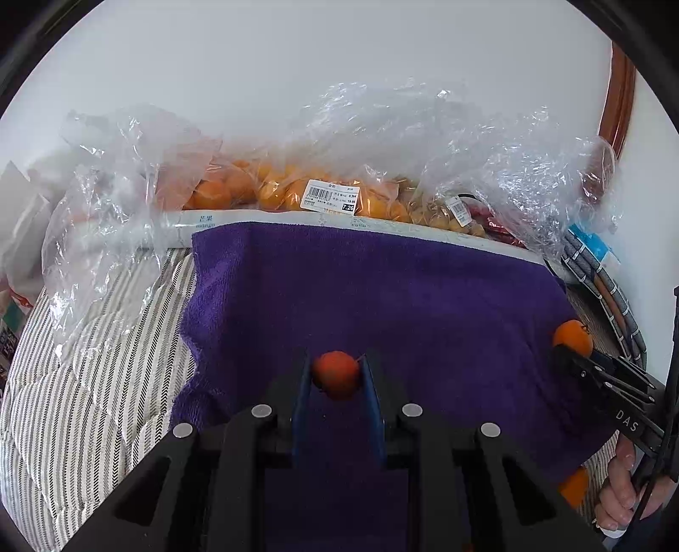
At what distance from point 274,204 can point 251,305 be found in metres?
0.144

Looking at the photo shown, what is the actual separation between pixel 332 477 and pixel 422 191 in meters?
0.289

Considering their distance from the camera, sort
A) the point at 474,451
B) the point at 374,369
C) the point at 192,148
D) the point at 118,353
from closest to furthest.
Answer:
the point at 474,451, the point at 374,369, the point at 118,353, the point at 192,148

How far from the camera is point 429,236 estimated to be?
8.63 inches

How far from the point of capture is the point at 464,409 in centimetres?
14.3

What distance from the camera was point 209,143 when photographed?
9.01 inches

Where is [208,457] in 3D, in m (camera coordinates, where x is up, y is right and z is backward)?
(-0.050, -0.039, -0.062)

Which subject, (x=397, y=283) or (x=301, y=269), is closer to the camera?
(x=301, y=269)

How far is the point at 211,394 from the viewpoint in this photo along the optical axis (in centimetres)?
9.8

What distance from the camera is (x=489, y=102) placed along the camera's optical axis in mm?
236

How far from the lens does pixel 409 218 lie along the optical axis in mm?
267

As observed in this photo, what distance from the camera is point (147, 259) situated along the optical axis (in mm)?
191

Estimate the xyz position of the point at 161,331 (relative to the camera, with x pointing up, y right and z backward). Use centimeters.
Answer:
(-2.5, -12.2, -15.2)

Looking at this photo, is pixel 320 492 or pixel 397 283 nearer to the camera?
pixel 320 492

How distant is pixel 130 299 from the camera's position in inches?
6.36

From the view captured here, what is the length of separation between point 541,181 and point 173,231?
1.371 ft

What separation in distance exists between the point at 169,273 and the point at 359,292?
15.9cm

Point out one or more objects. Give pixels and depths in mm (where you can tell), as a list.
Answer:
- purple towel [382,297]: 196 mm
- white box [263,218]: 194 mm
- striped bedding [106,403]
